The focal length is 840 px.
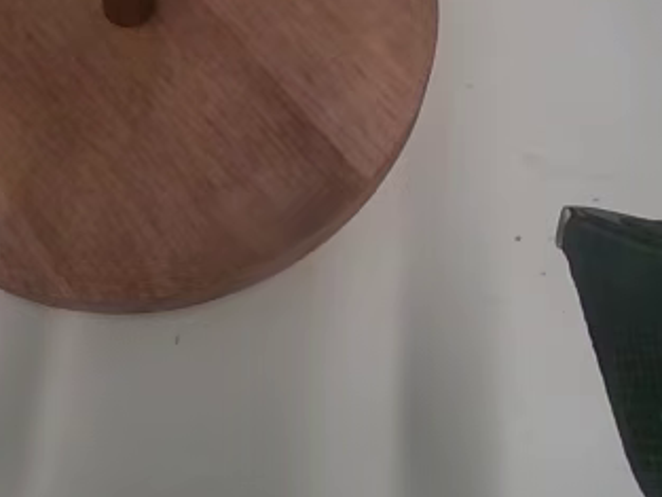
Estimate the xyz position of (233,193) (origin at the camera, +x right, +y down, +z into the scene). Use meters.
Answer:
(-0.021, -0.012, 0.175)

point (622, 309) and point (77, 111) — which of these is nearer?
point (622, 309)

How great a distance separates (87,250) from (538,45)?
0.368 feet

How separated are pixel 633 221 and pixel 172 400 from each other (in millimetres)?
107

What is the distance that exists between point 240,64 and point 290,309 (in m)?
0.056

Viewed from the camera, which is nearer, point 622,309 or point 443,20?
point 622,309

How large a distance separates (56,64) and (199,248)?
0.057 m

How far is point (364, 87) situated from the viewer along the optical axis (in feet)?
0.601

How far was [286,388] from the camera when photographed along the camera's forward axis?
176 millimetres

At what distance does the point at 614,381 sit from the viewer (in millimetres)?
100

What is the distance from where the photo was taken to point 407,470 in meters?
0.171

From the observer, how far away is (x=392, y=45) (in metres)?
0.186

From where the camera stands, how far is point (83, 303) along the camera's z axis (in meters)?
0.175

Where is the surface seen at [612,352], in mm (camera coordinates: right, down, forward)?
(31, 11, 100)

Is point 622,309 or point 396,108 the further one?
point 396,108

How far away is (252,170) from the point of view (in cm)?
17.7

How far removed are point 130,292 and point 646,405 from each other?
0.359 ft

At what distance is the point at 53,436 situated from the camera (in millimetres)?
173

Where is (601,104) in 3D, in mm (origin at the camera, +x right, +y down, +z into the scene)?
(59, -32, 193)

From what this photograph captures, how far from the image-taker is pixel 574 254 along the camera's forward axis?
106 millimetres

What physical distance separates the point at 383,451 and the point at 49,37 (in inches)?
4.64
